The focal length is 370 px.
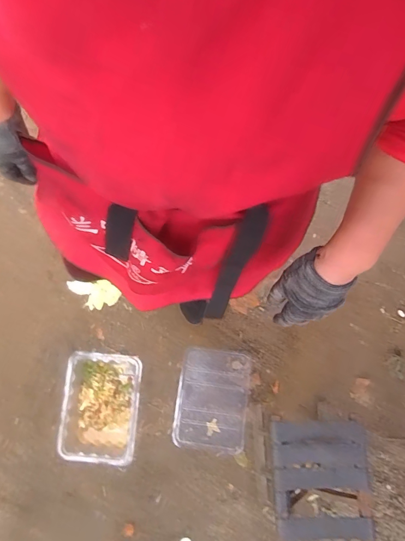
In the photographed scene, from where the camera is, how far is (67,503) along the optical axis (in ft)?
3.89

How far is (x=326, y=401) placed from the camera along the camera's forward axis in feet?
4.11

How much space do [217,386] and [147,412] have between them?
252 millimetres

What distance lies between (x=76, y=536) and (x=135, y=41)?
1.43 meters

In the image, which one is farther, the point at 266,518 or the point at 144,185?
the point at 266,518

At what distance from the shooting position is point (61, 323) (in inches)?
52.16

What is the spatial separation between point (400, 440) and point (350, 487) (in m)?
0.45

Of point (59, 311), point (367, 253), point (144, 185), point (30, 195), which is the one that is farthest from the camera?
point (30, 195)

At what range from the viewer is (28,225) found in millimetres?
1421

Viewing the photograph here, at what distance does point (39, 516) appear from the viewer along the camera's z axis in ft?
3.85

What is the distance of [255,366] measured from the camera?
1287mm

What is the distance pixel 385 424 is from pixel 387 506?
24.8 cm

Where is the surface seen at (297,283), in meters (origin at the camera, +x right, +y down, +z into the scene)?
(0.116, 0.016, 0.449)

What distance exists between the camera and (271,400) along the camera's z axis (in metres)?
1.25

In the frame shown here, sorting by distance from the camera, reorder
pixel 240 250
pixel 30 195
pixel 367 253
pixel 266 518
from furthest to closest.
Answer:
pixel 30 195 → pixel 266 518 → pixel 240 250 → pixel 367 253

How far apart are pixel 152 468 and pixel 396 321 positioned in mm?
992

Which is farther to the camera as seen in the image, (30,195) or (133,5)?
(30,195)

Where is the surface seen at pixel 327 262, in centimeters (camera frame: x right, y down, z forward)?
(14.5, -0.9, 42.5)

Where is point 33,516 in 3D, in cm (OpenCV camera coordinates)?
(-54.1, 78.3, 117.5)

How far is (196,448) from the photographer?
122.1 cm

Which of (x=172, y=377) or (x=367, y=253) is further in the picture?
(x=172, y=377)

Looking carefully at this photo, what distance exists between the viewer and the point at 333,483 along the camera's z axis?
3.096 feet

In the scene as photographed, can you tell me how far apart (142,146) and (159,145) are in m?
0.01
